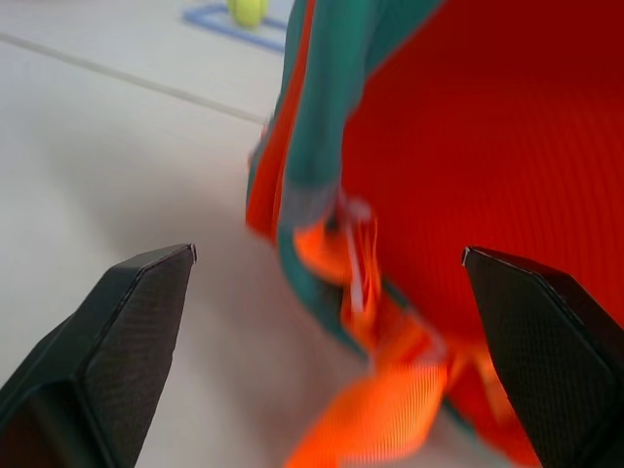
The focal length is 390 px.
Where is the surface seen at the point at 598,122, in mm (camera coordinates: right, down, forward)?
(83, -32, 109)

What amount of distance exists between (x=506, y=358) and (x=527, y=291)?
0.63 inches

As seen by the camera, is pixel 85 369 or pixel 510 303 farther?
pixel 510 303

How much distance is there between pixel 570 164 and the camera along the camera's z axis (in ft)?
0.38

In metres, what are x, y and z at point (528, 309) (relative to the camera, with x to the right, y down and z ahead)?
(0.043, 0.015, 0.074)

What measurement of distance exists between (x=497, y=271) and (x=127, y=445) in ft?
0.27

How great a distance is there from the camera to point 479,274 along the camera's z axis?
0.10m

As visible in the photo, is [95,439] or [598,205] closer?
[95,439]

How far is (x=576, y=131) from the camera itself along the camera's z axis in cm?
11.2

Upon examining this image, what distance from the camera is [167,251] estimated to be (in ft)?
0.30

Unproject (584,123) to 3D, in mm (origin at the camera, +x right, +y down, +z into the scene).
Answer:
(81, -32, 111)

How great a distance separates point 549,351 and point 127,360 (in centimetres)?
7.3

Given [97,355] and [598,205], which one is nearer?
[97,355]

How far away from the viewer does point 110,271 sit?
0.07m

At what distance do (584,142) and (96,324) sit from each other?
5.19 inches

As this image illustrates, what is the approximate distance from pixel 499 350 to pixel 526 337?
0.01 m

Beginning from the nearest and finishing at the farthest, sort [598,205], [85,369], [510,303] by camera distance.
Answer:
[85,369] < [510,303] < [598,205]

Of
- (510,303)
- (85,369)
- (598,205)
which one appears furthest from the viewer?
(598,205)

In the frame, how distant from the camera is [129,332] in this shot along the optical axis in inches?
2.58

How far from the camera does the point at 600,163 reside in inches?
4.30

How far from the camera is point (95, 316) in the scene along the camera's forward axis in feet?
0.20

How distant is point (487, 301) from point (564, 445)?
3.4 cm

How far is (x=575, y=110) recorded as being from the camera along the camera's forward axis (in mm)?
112
